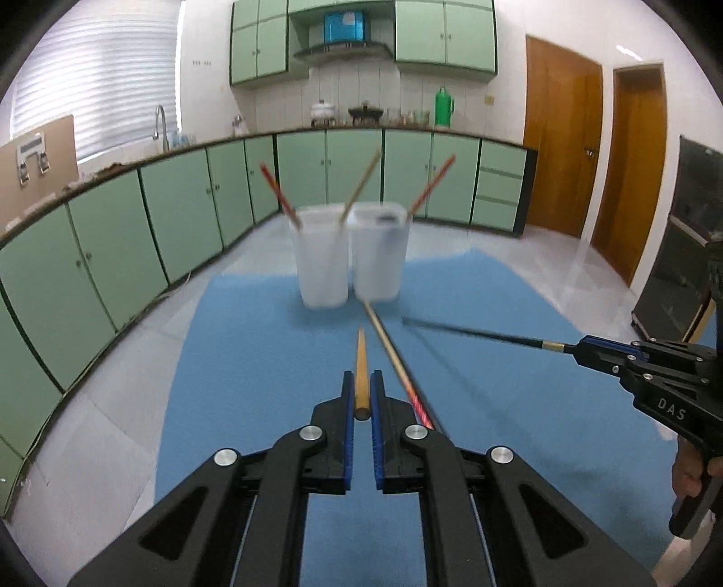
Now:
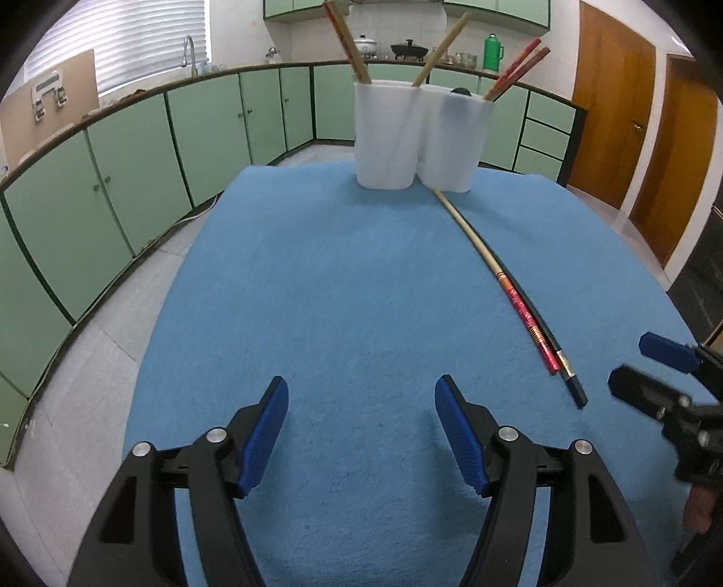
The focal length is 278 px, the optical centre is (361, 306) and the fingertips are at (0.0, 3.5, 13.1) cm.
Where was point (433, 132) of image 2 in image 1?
[360, 256]
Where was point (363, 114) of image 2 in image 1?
[301, 252]
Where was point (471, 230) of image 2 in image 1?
[390, 346]
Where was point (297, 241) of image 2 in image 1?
[254, 366]
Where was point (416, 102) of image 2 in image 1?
[342, 237]
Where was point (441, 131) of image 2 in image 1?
[367, 254]
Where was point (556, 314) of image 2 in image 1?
[458, 415]
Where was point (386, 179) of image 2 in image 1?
[324, 298]
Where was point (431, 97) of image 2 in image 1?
[355, 230]
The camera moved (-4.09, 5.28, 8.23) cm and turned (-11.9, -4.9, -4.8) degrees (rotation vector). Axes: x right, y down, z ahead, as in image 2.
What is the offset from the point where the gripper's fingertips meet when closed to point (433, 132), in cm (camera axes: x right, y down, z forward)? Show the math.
Match in image 1: (360, 256)
Lens distortion: too large to triangulate
Depth ≈ 24.4 cm
Right of the camera ≈ 7.7 cm
Down from the camera ≈ -18.5 cm
Offset = (right, down, depth) - fingertips = (7.7, -18.5, 24.4) - (0.0, 3.5, 13.1) = (7.7, -22.0, 11.3) cm
Between the fingers? no
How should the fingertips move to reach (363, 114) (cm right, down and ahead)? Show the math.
Match in image 1: (301, 252)
Lens distortion: too large to triangulate
Depth ≈ 22.7 cm
Right of the camera ≈ 0.2 cm
Down from the camera ≈ -19.2 cm
Offset = (right, down, depth) - fingertips = (0.2, -19.2, 22.7) - (0.0, 3.5, 13.1) = (0.2, -22.7, 9.6) cm
Between the fingers? no
